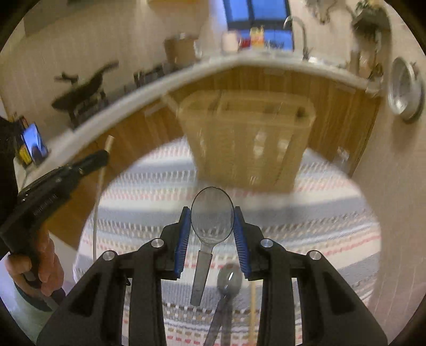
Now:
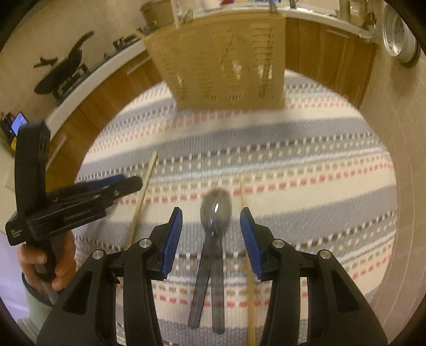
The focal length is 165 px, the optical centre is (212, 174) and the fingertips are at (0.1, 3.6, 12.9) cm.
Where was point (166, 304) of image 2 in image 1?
[181, 343]
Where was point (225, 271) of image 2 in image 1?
[233, 322]
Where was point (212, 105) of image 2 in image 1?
[232, 183]
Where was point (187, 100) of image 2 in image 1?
[208, 174]
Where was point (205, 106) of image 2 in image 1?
[225, 182]
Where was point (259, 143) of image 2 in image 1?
[269, 225]
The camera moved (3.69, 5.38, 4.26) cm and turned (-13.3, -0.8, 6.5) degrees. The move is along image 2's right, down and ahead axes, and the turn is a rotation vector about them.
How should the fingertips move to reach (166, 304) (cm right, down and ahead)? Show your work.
In image 1: (181, 343)
Lens distortion: too large to triangulate
Depth ~ 13.9 cm
Right of the camera ~ -5.3 cm
Down from the camera ~ 14.9 cm
Offset = (right, down, depth) - fingertips = (-5.3, 14.9, 13.9) - (0.1, 3.6, 12.9) = (-5.4, 11.3, 1.0) cm
Would the fingertips close on that exact spot? no
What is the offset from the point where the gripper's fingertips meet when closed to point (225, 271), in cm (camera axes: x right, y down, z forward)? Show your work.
In image 1: (233, 322)
Lens distortion: too large to triangulate
Depth ~ 14.7 cm
Right of the camera ~ 1.3 cm
Down from the camera ~ 10.0 cm
Offset = (right, down, depth) - fingertips = (1.3, 10.0, 14.7) - (0.1, 3.6, 12.9) = (1.2, 6.4, 1.8) cm
Would the fingertips close on that exact spot? no
